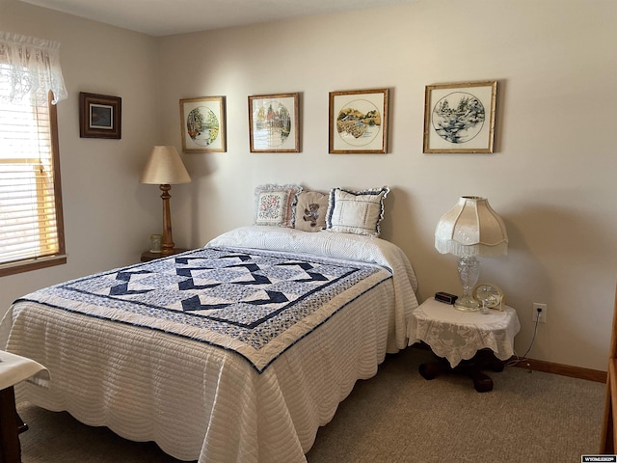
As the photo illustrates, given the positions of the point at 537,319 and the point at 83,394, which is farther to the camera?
the point at 537,319

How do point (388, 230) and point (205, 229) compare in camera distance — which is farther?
point (205, 229)

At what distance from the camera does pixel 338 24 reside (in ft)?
10.7

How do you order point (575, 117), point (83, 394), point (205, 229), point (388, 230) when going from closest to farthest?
point (83, 394) → point (575, 117) → point (388, 230) → point (205, 229)

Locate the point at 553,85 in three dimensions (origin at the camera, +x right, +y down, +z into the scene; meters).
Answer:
(1.39, -0.83, 2.70)

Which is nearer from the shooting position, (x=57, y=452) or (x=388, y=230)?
(x=57, y=452)

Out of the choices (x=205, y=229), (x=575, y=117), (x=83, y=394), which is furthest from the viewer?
(x=205, y=229)

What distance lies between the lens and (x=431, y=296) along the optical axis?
3182 mm

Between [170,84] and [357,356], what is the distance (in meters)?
2.82

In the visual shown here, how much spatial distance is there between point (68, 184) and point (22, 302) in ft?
4.42

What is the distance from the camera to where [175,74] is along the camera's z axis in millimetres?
3945

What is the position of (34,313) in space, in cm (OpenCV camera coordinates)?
(-126, 38, 218)

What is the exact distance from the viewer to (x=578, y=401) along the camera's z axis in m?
2.54

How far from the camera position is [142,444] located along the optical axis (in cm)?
215

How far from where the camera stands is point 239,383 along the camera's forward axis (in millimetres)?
1646

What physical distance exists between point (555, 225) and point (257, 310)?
72.8 inches

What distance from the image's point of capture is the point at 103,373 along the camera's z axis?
198cm

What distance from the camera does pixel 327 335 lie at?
210cm

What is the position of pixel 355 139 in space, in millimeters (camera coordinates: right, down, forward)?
(324, -639, 3293)

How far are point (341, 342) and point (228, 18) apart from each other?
97.9 inches

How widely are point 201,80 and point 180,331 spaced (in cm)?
260

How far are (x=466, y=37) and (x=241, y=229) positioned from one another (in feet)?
6.37

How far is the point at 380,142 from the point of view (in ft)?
10.5
